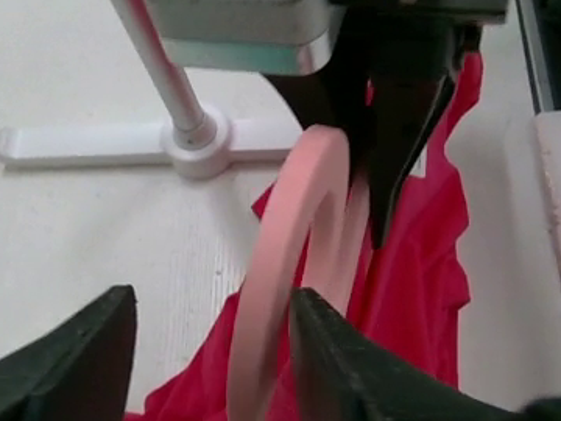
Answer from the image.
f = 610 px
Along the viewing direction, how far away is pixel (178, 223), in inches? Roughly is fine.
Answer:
I'd say 19in.
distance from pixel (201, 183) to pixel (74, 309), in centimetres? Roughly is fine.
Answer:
Around 14cm, point to point.
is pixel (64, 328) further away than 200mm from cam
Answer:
No.
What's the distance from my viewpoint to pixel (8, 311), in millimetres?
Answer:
Looks like 462mm.
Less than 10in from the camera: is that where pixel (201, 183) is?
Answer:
No.
